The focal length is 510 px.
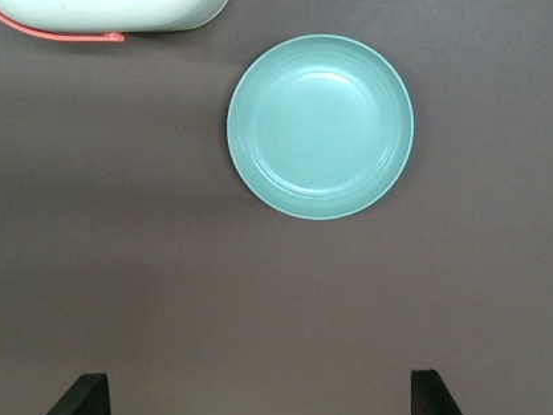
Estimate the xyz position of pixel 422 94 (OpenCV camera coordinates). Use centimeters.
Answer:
(15.9, -12.3, 54.7)

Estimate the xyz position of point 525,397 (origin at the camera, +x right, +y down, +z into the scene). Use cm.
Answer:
(32.3, 24.6, 65.3)

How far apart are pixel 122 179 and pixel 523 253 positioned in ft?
1.560

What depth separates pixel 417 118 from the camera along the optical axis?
0.554m

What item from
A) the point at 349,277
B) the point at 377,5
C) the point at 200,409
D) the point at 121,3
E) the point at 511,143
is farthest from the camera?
the point at 200,409

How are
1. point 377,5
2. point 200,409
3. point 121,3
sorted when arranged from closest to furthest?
point 121,3 < point 377,5 < point 200,409

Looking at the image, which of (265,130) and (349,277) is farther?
(349,277)

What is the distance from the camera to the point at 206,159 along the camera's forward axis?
57.6 cm

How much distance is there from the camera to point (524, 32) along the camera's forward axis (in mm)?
523

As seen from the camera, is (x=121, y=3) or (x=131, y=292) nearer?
(x=121, y=3)

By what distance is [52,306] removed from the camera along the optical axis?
0.637 m

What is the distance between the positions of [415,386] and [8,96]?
0.569m

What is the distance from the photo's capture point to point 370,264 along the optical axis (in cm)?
60.6

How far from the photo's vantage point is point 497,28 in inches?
20.59

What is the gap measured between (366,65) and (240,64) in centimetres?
13.4

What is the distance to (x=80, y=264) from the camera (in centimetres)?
61.9

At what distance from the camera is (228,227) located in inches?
23.56

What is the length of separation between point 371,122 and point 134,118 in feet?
0.854

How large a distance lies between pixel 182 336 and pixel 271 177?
23.4 centimetres

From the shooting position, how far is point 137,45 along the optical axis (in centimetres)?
54.3

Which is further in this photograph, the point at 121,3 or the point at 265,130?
the point at 265,130

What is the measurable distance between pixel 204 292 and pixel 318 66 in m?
0.297

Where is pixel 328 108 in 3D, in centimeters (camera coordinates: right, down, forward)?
(5.6, -10.8, 54.7)
